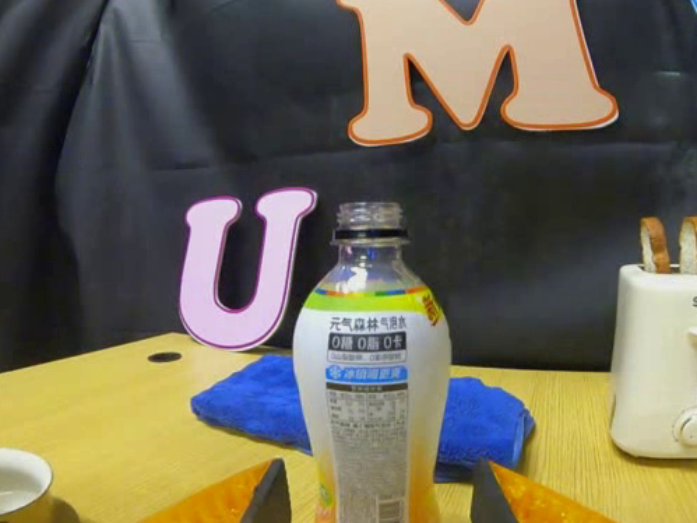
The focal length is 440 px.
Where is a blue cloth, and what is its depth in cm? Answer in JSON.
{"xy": [246, 402], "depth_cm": 41.8}
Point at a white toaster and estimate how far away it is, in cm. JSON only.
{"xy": [693, 318], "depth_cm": 27.5}
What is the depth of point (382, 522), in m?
0.167
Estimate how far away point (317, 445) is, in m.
0.168
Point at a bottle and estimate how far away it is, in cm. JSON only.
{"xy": [370, 329], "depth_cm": 15.3}
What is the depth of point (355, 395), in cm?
15.2
